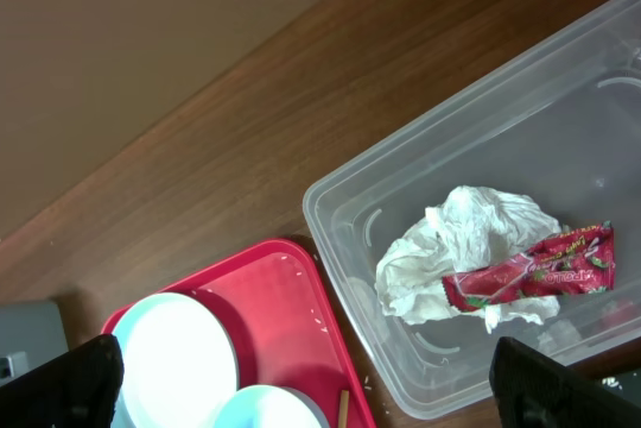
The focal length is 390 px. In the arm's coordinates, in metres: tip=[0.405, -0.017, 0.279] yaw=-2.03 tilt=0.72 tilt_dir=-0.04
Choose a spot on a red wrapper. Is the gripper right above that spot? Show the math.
Red wrapper: at (535, 274)
Going straight down, the gripper lands at: (409, 314)
Error right in the picture: about 0.099 m
Error up in the picture: about 0.033 m
Picture right, in the arm's axes = (cos(yaw), sin(yaw)) = (cos(-2.03), sin(-2.03)) = (-0.443, -0.896)
Picture up, in the arm's axes = (-sin(yaw), cos(yaw)) = (0.896, -0.443)
Move = error right * picture right + error up * picture up = 0.099 * (-0.443, -0.896) + 0.033 * (0.896, -0.443) = (-0.014, -0.103) m
Target = tip + move = (0.405, -0.017) + (-0.014, -0.103) = (0.391, -0.120) m
Distance to move = sqrt((-0.014)^2 + (-0.103)^2) = 0.104 m
Lined up (within 0.02 m)? 0.104 >= 0.02, so no
